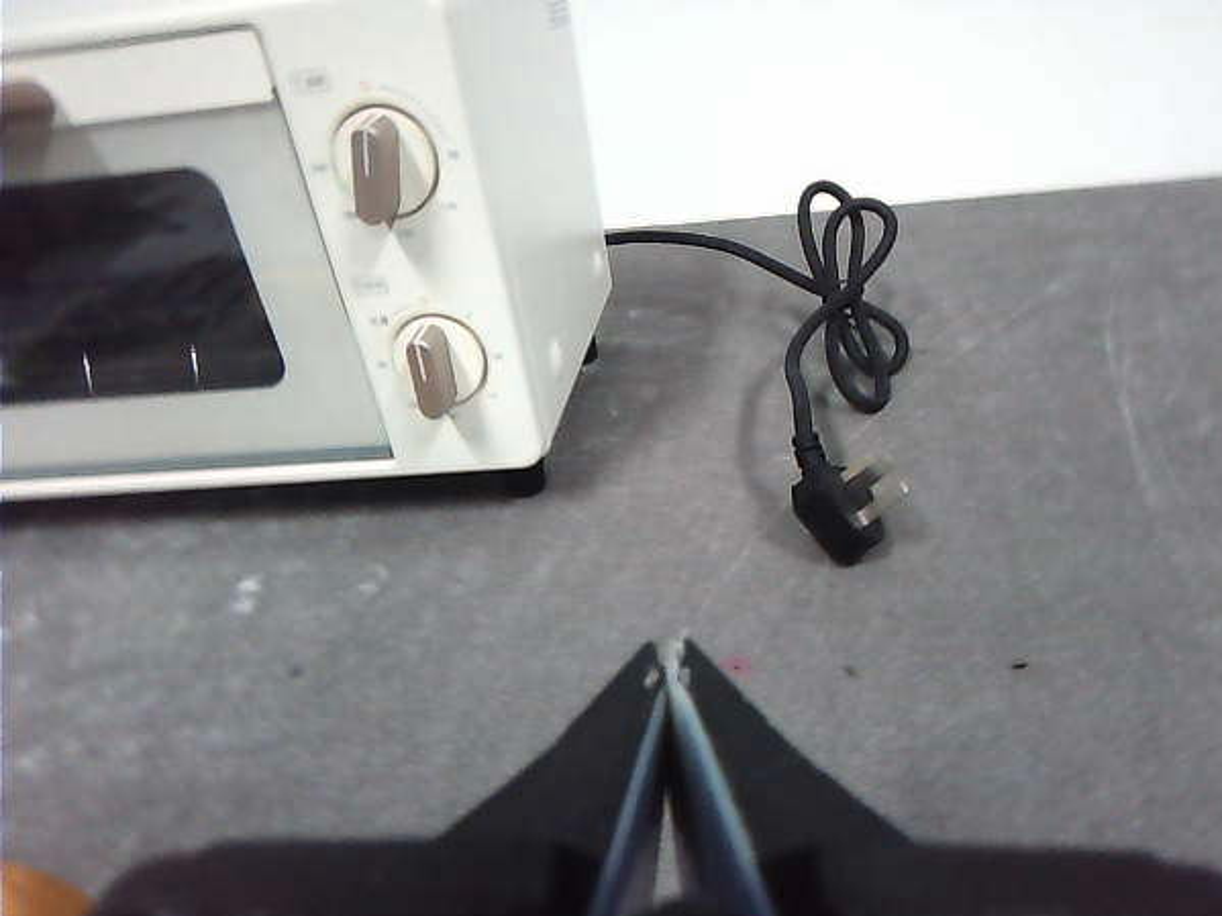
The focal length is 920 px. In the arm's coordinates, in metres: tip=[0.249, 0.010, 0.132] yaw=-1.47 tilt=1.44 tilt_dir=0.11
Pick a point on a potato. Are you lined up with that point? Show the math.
Potato: at (33, 906)
Spot straight below the gripper: below the image
Error right in the image ≈ -0.146 m
Error up in the image ≈ 0.027 m
Image right, in the arm's axes = (cos(yaw), sin(yaw)) = (cos(-1.47), sin(-1.47)) = (0.101, -0.995)
Image up, in the arm's axes = (-sin(yaw), cos(yaw)) = (0.995, 0.101)
Move = error right · image right + error up · image up = -0.146 · (0.101, -0.995) + 0.027 · (0.995, 0.101) = (0.012, 0.148) m
Goal = tip + move = (0.249, 0.010) + (0.012, 0.148) = (0.261, 0.158) m
Distance to move = √(0.012² + 0.148²) = 0.148 m
Lined up (within 0.02 m)? 0.148 ≥ 0.02, so no
